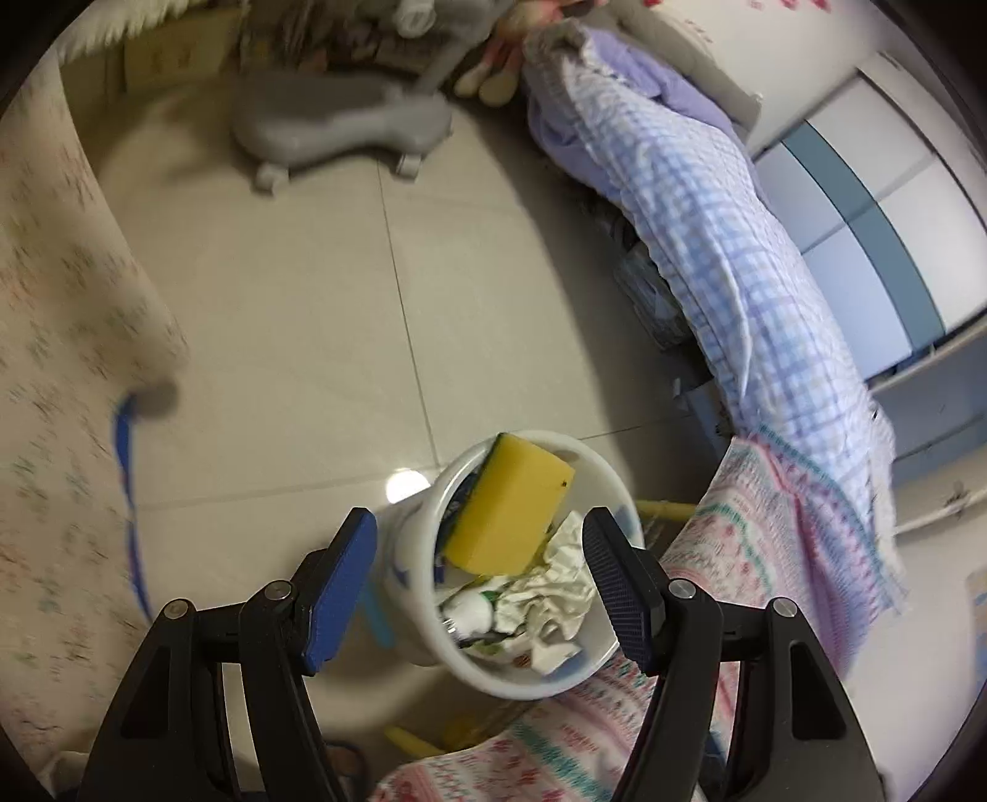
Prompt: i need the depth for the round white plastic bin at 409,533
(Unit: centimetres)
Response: about 21.4 cm

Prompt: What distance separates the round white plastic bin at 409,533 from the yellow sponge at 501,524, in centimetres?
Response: about 5.6 cm

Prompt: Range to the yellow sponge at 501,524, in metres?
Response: about 0.225 m

